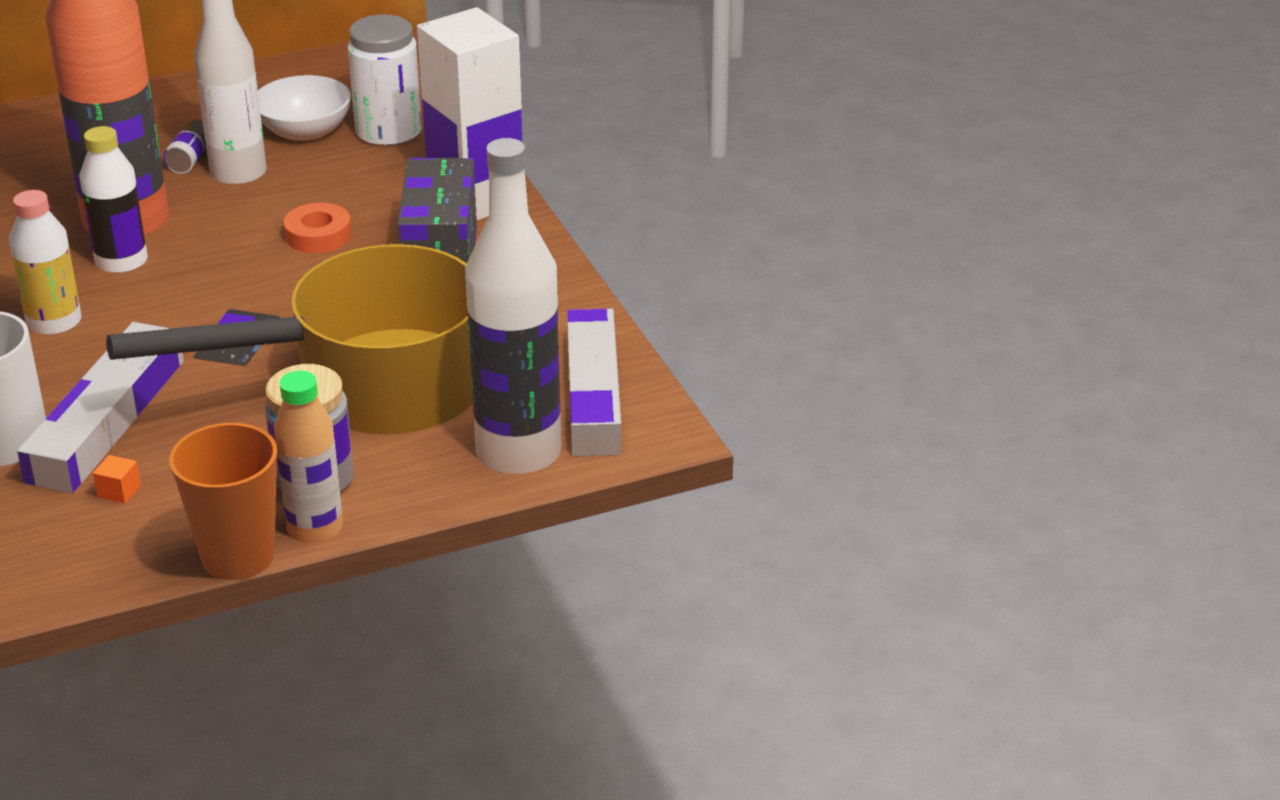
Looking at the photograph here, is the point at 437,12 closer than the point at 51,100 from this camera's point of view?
No

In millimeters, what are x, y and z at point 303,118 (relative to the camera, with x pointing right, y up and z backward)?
(-374, 313, -2360)

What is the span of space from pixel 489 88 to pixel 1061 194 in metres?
1.668

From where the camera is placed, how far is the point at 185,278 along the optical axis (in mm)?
2101

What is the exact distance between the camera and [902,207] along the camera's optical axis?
3.514 meters

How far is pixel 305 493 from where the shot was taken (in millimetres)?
1740

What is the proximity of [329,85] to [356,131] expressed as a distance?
0.075 metres

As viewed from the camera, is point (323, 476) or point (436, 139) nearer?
point (323, 476)

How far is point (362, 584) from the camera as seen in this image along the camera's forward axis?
2.745m

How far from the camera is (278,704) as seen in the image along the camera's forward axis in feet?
8.421

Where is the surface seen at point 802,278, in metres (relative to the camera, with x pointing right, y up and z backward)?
(0.255, 0.191, -3.338)

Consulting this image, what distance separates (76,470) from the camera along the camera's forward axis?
1.822 metres

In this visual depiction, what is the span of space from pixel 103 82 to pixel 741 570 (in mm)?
1099

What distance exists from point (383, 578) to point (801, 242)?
1.018 metres

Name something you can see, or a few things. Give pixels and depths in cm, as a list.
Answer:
- bottle (513, 327): 175.7 cm
- pot (366, 314): 200.4 cm

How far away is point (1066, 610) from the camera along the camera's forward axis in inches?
106.45

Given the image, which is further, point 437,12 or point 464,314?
point 437,12

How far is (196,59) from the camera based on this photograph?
7.159 feet
